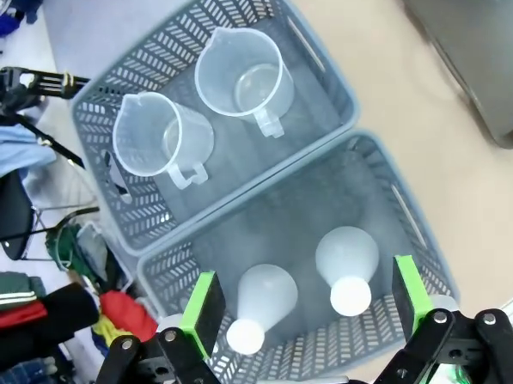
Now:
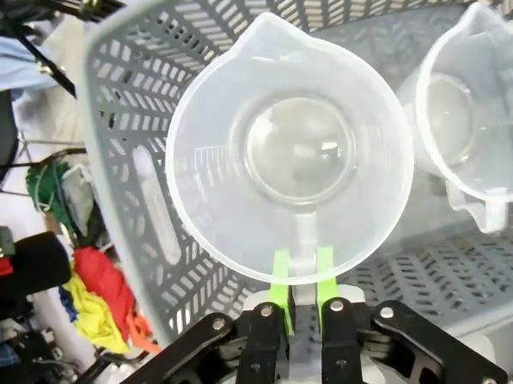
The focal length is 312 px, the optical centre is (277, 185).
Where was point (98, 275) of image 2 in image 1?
[123, 313]
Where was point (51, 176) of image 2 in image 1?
[67, 236]
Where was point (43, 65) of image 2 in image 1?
[43, 139]
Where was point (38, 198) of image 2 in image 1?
[59, 257]
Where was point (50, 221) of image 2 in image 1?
[73, 276]
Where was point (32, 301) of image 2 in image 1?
[71, 360]
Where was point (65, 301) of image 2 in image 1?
[99, 342]
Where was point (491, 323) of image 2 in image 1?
[267, 176]
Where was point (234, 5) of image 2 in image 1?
[131, 72]
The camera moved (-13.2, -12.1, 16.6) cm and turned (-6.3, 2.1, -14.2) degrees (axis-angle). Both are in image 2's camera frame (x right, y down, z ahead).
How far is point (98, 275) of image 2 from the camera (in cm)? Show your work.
Match in image 1: (123, 313)
Lens distortion: too large to triangulate
Depth ≈ 114.3 cm
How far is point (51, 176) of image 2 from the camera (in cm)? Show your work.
Match in image 1: (67, 236)
Lens distortion: too large to triangulate
Depth ≈ 118.6 cm
